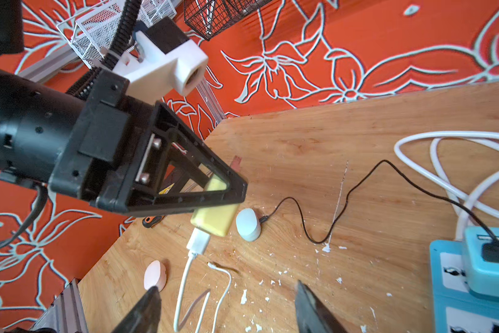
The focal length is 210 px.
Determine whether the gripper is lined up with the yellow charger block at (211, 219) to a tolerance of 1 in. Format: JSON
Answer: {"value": true}
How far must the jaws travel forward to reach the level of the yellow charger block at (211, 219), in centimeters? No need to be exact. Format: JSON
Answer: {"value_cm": 6}
